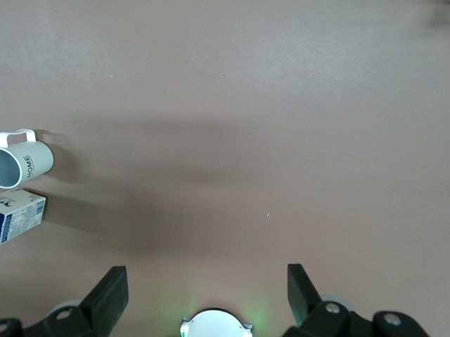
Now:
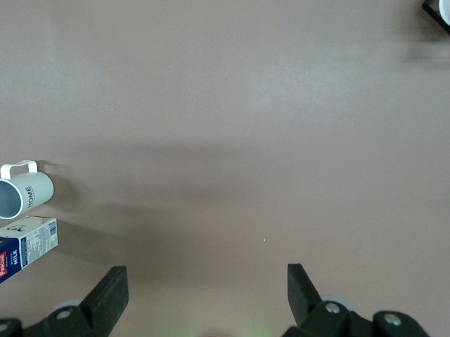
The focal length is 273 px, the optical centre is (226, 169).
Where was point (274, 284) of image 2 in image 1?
[276, 259]
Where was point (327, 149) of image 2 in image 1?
[337, 123]
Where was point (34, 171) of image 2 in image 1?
[33, 140]
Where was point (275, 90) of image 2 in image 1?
[285, 57]
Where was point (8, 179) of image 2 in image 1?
[6, 148]
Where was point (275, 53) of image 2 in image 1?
[287, 17]
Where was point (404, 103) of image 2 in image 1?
[423, 74]
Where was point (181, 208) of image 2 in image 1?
[184, 181]
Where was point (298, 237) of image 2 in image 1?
[302, 213]
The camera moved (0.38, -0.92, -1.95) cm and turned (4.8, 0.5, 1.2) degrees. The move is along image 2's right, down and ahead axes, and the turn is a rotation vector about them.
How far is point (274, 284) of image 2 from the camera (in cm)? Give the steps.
In image 1: (276, 259)
Lens distortion: small
Without the rotation = (276, 259) rotated by (-4.8, -0.5, -1.2) degrees = (277, 284)
Parallax in x = 277 − 274 = 3 px, too small to triangulate
Depth ≈ 63.2 cm
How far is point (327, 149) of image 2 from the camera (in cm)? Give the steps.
In image 1: (337, 123)
Lens distortion: small
Without the rotation = (337, 123) rotated by (-4.8, -0.5, -1.2) degrees = (332, 144)
Parallax in x = 332 − 327 = 5 px, too small to triangulate
Depth ≈ 56.2 cm
